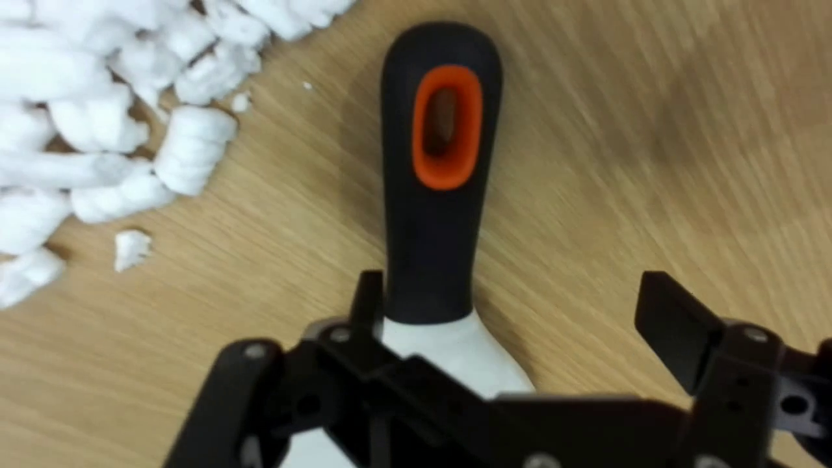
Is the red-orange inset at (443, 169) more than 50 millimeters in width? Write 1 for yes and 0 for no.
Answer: 0
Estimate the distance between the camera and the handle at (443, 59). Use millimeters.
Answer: 130 millimeters.
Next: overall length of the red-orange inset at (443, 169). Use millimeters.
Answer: 38 millimeters.
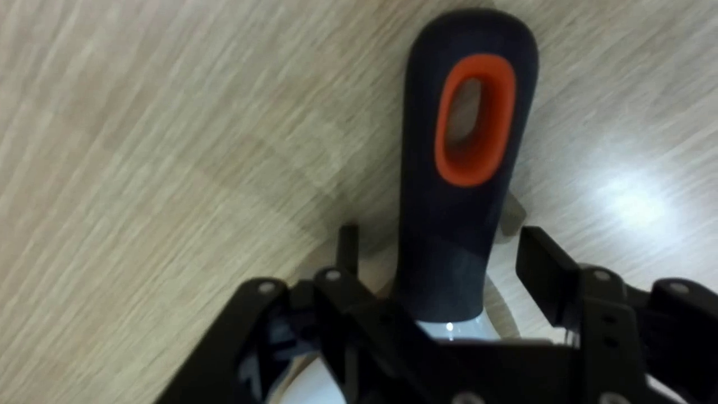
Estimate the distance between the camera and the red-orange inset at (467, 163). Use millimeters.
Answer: 127 millimeters.
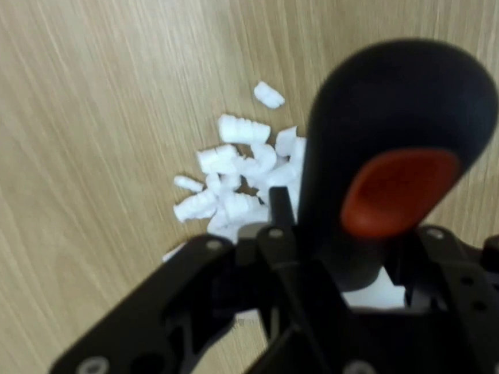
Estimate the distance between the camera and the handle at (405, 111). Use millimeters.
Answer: 79 millimeters.
